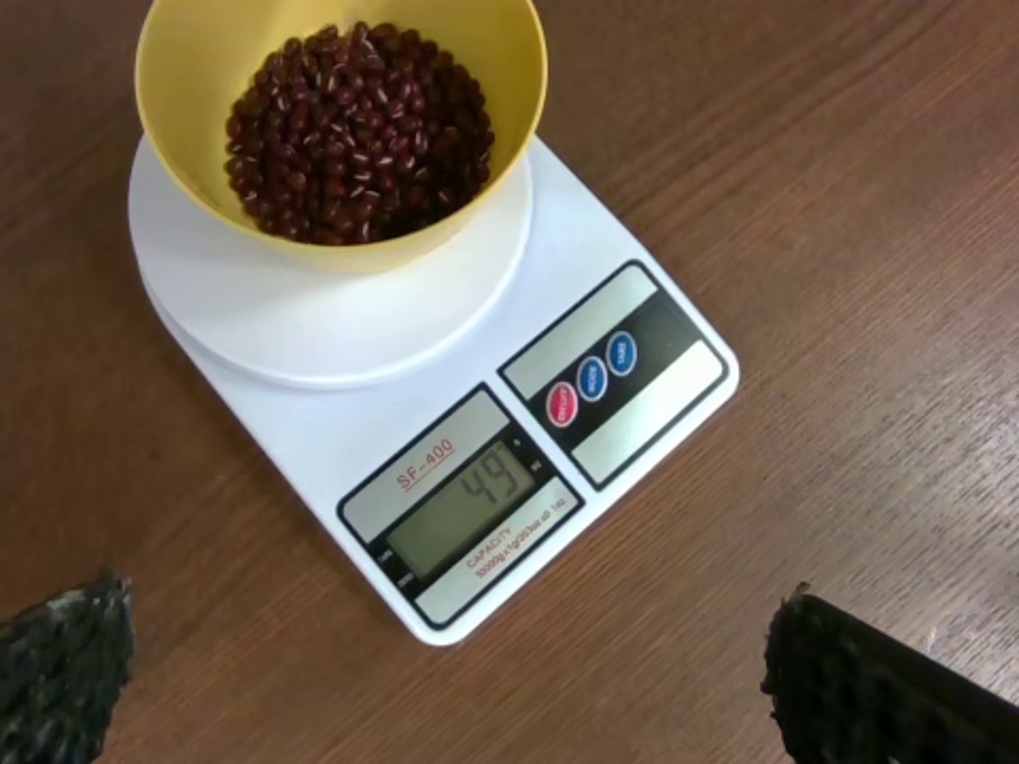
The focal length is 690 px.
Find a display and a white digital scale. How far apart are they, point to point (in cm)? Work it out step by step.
Display: pixel (491, 484), depth ≈ 23.9 cm
White digital scale: pixel (463, 391), depth ≈ 24.2 cm
Offset across the image ≈ 3.4 cm
Depth offset = 24.2 - 23.9 = 0.3 cm
Straight-line distance = √(offset across the image² + depth offset²) = √(3.4² + 0.3²) = 3.4 cm
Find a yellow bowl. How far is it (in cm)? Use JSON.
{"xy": [209, 39], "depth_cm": 21.9}
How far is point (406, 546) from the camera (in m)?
0.234
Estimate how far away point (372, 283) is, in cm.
23.5
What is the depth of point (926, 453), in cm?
26.2
